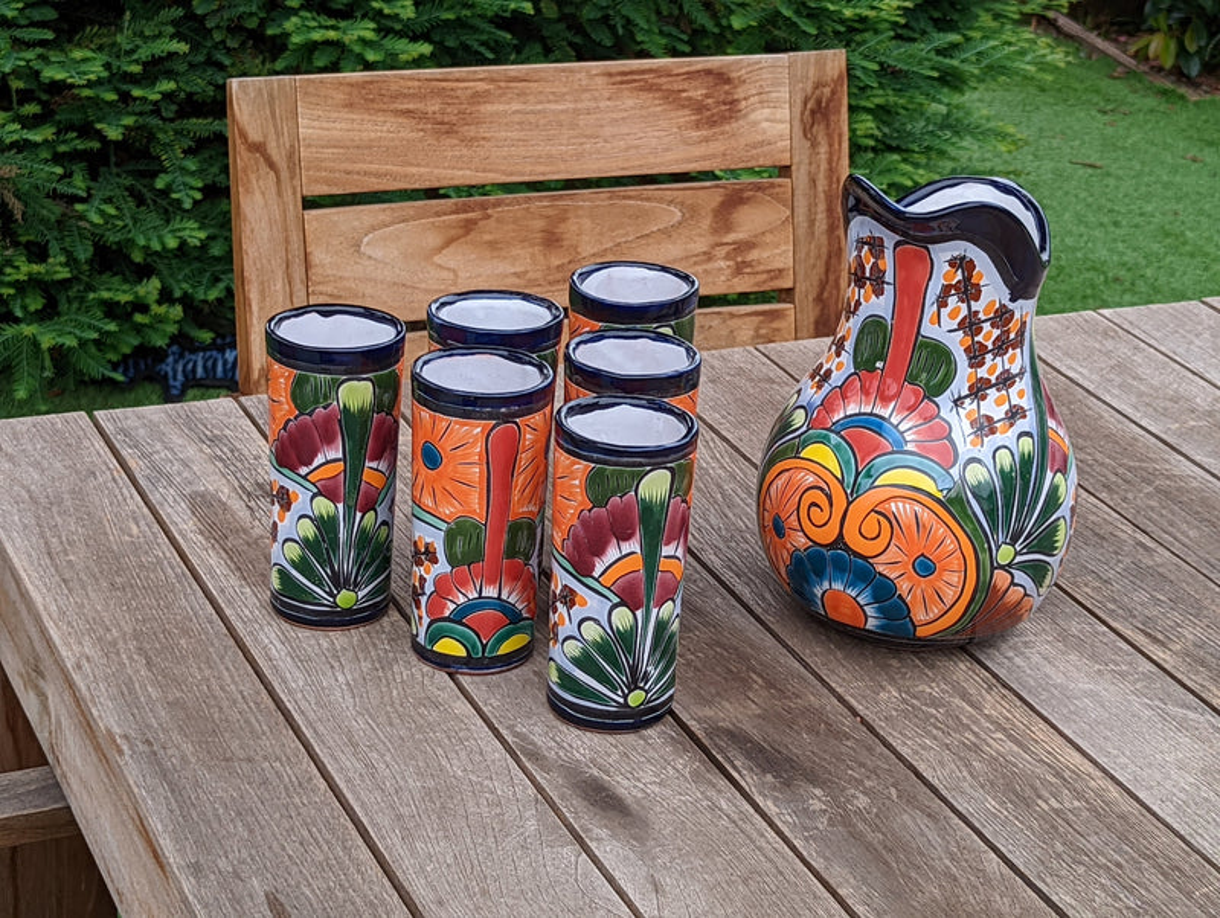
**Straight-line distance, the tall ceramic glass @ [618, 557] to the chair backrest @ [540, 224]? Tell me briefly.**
Looks like 0.66 m.

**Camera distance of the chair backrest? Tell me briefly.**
Approximately 1.75 m.

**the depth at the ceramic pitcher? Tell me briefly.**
Somewhere near 1.20 m.

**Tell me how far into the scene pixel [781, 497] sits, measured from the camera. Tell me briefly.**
1.24 m from the camera.

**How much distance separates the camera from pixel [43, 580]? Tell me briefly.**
Estimated at 1.27 m.

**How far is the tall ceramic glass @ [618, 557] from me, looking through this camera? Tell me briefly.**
Maybe 1.13 m.

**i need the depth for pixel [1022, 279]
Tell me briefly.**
Looks like 1.18 m.

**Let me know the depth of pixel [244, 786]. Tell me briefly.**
Pixel [244, 786] sits about 1.11 m away.

